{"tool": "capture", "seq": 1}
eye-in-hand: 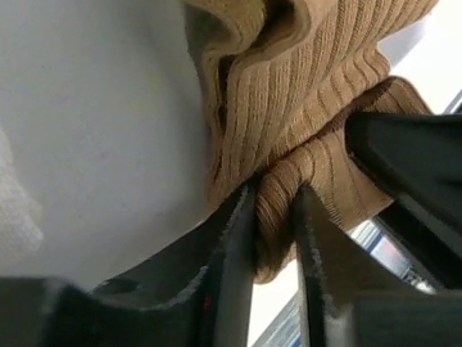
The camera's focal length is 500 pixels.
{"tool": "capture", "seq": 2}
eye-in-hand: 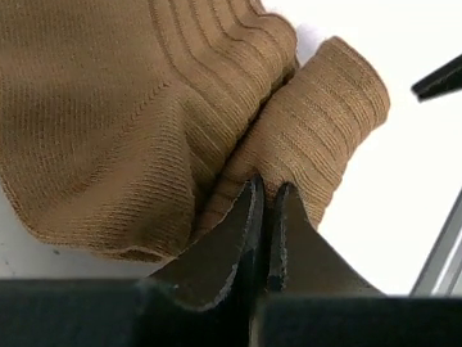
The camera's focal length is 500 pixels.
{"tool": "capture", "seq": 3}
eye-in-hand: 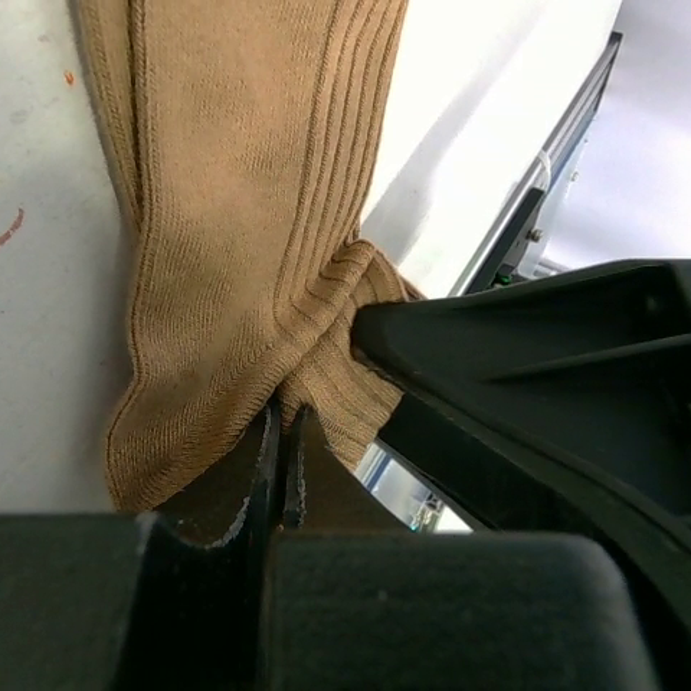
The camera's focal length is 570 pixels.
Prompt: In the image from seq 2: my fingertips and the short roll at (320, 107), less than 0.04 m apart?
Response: yes

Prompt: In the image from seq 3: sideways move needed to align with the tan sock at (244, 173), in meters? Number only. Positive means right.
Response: -0.007

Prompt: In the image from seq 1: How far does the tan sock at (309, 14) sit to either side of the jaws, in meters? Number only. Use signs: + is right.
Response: 0.009

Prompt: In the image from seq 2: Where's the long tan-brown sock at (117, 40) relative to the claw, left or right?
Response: left

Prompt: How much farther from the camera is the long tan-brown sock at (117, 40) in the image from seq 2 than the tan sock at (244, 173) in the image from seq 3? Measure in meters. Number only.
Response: 0.028

